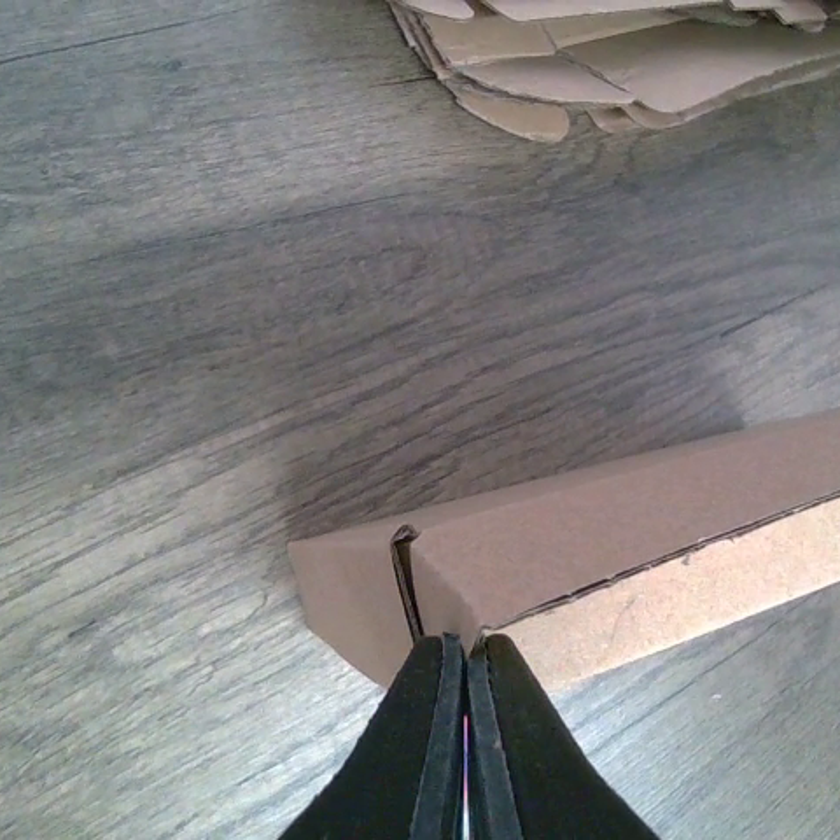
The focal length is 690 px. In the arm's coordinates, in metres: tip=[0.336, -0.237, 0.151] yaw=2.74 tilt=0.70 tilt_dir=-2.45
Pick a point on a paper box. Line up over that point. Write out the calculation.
Paper box: pixel (602, 564)
Spot straight below the gripper: (370, 631)
Error right in the image ≈ 0.026 m
Error up in the image ≈ 0.014 m
Image right, in the arm's axes = (cos(yaw), sin(yaw)) = (cos(2.74), sin(2.74)) = (-0.920, 0.391)
Image up, in the arm's axes = (-sin(yaw), cos(yaw)) = (-0.391, -0.920)
Move = error right · image right + error up · image up = 0.026 · (-0.920, 0.391) + 0.014 · (-0.391, -0.920) = (-0.029, -0.003) m
Goal = tip + move = (0.336, -0.237) + (-0.029, -0.003) = (0.307, -0.240) m
Length of the move = √((-0.029)² + (-0.003)²) = 0.029 m
Lined up before the move (within 0.02 m)? 0.029 ≥ 0.02, so no
